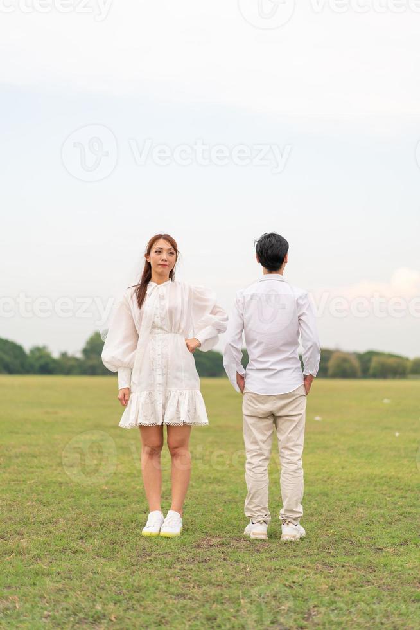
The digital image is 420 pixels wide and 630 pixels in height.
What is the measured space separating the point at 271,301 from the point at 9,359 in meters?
23.3

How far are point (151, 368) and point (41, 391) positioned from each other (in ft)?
54.0

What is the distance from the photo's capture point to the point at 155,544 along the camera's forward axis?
4418 millimetres

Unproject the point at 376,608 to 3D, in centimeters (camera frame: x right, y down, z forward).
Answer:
(78, 138, 333)

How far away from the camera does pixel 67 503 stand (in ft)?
19.4

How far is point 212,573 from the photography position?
3781 millimetres

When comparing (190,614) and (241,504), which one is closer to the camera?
(190,614)

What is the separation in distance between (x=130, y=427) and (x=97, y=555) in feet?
2.92

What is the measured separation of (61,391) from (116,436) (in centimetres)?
997

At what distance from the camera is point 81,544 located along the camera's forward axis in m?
4.48

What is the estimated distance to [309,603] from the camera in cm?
337

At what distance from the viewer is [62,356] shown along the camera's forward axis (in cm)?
2694

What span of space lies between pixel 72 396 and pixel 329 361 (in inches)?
375

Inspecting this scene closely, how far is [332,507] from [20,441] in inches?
222

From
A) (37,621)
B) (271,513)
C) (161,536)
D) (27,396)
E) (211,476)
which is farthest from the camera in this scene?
(27,396)

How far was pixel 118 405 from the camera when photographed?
17.2 meters

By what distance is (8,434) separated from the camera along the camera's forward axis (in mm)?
10750

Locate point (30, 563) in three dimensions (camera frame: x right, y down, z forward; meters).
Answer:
(-1.05, 1.45, 4.11)

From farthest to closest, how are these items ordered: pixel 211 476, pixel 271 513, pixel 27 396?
pixel 27 396 > pixel 211 476 > pixel 271 513

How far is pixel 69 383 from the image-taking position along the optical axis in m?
23.8

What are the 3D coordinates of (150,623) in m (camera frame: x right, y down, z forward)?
(-0.26, 1.37, 3.15)

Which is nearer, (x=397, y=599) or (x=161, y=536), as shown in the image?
(x=397, y=599)

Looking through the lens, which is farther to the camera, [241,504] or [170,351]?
[241,504]
